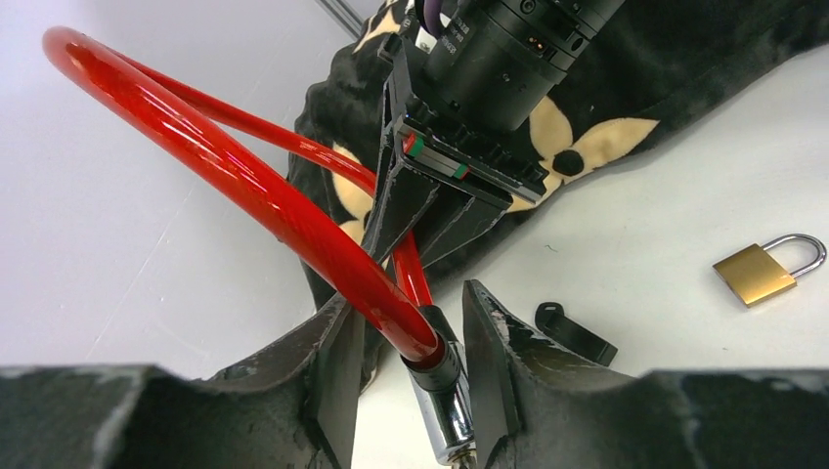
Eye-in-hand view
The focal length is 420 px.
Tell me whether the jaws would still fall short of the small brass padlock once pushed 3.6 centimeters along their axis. yes
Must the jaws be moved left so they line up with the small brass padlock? no
